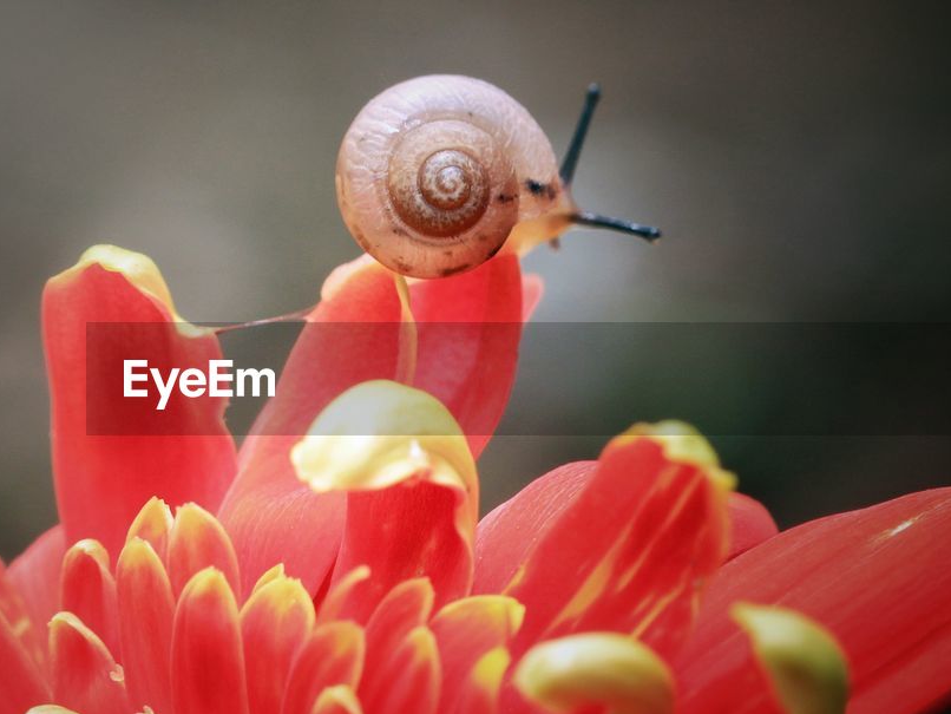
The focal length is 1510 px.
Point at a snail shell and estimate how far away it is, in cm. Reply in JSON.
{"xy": [446, 176], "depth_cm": 7.9}
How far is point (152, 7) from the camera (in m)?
0.114
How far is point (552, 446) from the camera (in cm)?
10.0
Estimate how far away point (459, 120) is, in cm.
8.1
